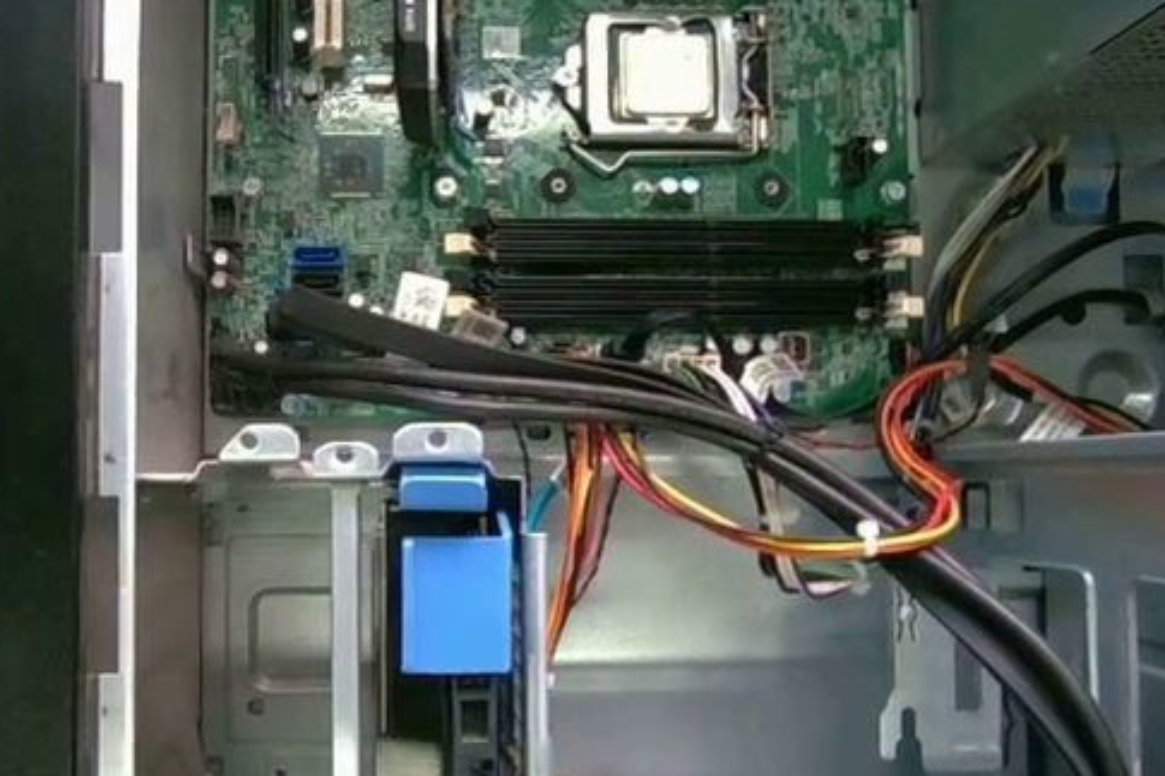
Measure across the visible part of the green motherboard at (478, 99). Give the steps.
True span ≈ 24.5 cm
Edge pixels: (210, 99), (906, 99)
Apparent span = 906 - 210 = 696 px
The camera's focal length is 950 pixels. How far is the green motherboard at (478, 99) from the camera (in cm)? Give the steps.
Depth = focal length · true span / apparent span = 950 · 24.5 / 696 = 33.4 cm
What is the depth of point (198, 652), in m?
0.323
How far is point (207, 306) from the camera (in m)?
0.319
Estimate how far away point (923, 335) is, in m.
0.322
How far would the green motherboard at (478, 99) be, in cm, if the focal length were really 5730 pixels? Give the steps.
Depth = focal length · true span / apparent span = 5730 · 24.5 / 696 = 201.7 cm
